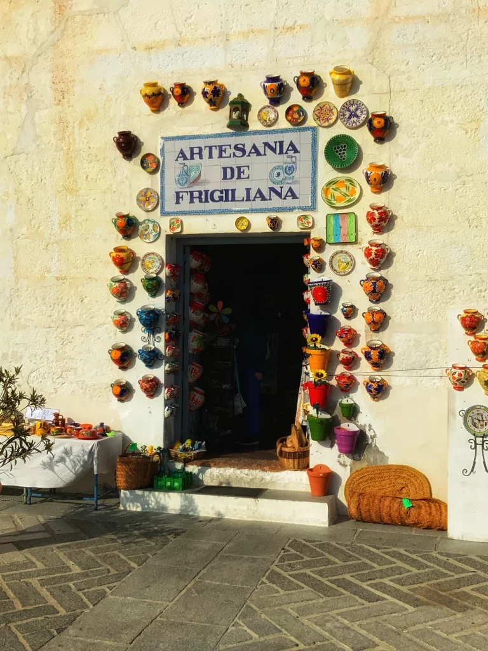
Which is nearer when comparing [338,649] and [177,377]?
[338,649]

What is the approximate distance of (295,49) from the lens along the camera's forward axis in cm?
641

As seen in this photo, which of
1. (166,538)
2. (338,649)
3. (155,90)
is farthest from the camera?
(155,90)

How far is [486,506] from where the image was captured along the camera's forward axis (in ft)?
18.0

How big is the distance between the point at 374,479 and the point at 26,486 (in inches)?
127

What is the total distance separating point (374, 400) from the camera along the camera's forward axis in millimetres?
6215

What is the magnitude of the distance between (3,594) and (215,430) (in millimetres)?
3701

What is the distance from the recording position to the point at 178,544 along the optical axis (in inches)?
215

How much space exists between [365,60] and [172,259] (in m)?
2.62

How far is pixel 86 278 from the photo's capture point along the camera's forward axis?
7086mm

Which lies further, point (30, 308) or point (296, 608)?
point (30, 308)

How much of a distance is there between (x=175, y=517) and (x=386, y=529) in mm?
1856

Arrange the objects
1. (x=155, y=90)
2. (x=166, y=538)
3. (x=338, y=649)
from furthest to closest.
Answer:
1. (x=155, y=90)
2. (x=166, y=538)
3. (x=338, y=649)

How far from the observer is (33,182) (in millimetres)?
7277

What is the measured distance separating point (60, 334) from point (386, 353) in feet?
11.0

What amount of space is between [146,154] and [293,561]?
162 inches

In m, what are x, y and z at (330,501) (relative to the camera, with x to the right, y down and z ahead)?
(0.76, 1.55, 6.04)

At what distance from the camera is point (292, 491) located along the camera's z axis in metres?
6.42

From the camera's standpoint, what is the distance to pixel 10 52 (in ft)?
24.0

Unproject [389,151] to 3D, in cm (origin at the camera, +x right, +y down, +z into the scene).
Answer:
(131, -157, 621)

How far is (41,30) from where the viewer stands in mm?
7195

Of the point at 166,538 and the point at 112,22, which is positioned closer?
the point at 166,538

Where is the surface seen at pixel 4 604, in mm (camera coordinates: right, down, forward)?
(-1521, 1771, 4371)
